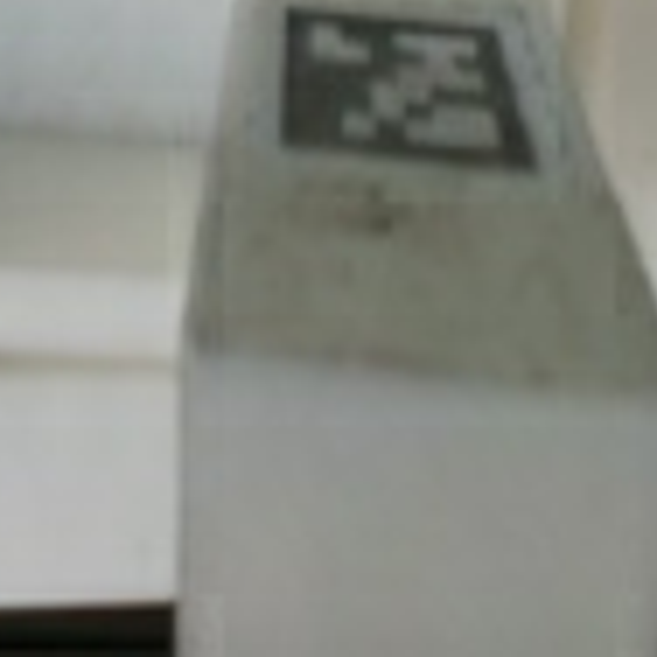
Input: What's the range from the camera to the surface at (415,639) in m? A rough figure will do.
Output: That's 0.07 metres.
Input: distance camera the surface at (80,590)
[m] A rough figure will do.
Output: It's about 0.15 metres away.
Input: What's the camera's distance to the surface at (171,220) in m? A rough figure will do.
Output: Estimated at 0.15 metres.
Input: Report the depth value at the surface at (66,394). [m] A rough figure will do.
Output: 0.15 metres or so.
